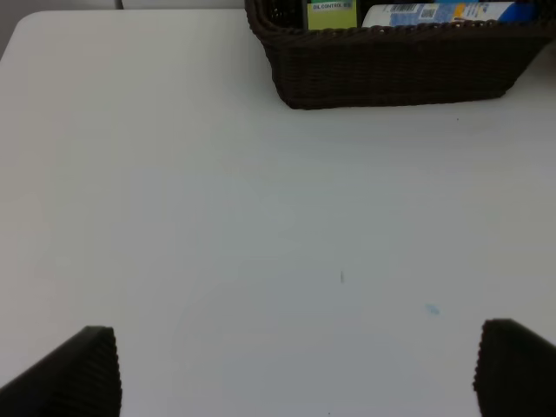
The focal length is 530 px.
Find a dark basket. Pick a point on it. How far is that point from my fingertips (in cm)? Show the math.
Where the fingertips would meet: pixel (297, 340), depth ≈ 12.4 cm
Dark basket: pixel (391, 73), depth ≈ 53.5 cm
Ahead = object depth − fingertip depth = 53.5 − 12.4 = 41.1 cm
Right of the fingertips ≈ 10.6 cm
Down from the fingertips ≈ -17.0 cm
Total distance = √(ahead² + right² + down²) = √(41.1² + 10.6² + (-17.0)²) = 45.7 cm
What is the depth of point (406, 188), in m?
0.51
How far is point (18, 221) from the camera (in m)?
0.48
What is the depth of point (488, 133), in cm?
56.2
